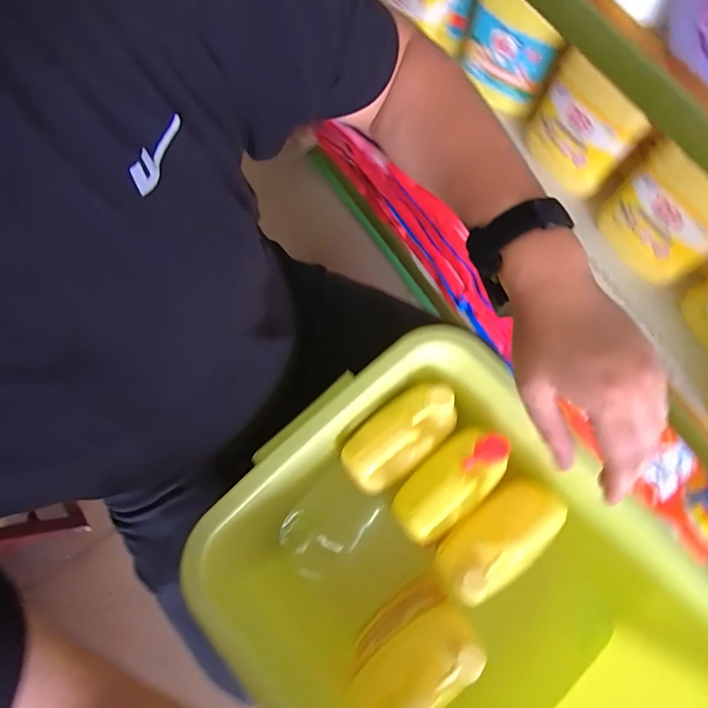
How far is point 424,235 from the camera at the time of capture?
3.293 ft

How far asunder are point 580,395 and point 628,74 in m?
0.36

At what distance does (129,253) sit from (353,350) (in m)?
0.43

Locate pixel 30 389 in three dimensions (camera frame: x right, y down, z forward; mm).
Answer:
(-169, 19, 234)

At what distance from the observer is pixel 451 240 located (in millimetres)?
938

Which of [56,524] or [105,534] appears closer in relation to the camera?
[56,524]

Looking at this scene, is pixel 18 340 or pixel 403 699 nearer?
pixel 18 340

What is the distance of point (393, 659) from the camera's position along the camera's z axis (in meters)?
0.47

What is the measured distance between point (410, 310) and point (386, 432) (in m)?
0.23

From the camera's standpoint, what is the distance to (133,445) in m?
0.33

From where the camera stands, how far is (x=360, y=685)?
457mm

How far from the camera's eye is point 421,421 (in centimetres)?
50.4

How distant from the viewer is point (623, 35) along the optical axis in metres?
0.43

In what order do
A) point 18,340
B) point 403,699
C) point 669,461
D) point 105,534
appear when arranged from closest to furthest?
point 18,340, point 403,699, point 669,461, point 105,534

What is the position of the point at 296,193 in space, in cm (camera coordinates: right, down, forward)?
(-16.7, -46.2, 129.5)

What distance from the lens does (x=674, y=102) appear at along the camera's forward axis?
41.2 cm

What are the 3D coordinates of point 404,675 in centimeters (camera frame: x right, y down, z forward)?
(5.0, 31.8, 44.4)

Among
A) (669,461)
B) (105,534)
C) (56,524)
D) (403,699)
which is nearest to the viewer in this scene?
(403,699)

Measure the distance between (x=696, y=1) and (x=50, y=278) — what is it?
53.6cm

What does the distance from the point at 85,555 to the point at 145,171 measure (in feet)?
3.80

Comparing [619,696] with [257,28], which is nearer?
[257,28]

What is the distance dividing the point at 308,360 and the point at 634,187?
0.51 m

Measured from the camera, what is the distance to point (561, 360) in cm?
27.8
